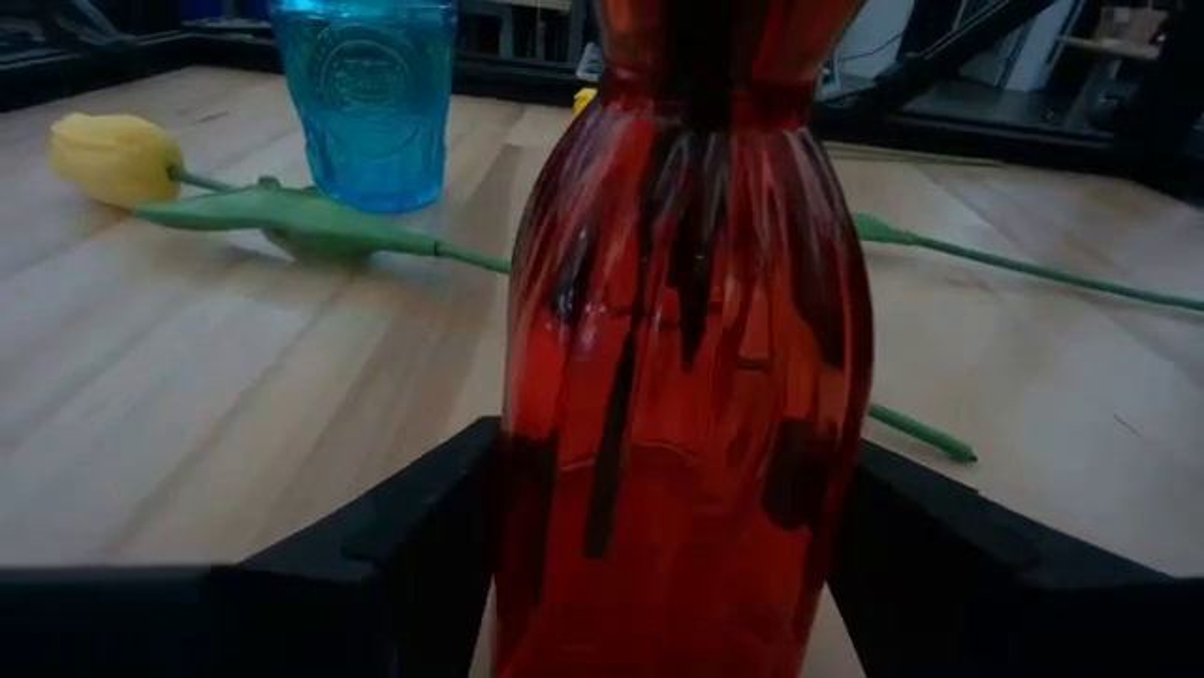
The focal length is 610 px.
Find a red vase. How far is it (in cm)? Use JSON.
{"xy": [691, 355], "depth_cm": 6.9}
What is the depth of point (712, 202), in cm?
6.7
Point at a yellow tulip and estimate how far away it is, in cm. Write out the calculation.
Location: (115, 151)
Opposite edges: (115, 203), (118, 115)
Size in pixels = sqrt((118 - 115)**2 + (203 - 115)**2) = 88 px
True size ~ 3.3 cm
Distance = focal length * true size / size in pixels = 610 * 3.3 / 88 = 22.9 cm
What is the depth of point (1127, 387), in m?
0.204
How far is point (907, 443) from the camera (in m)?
0.165
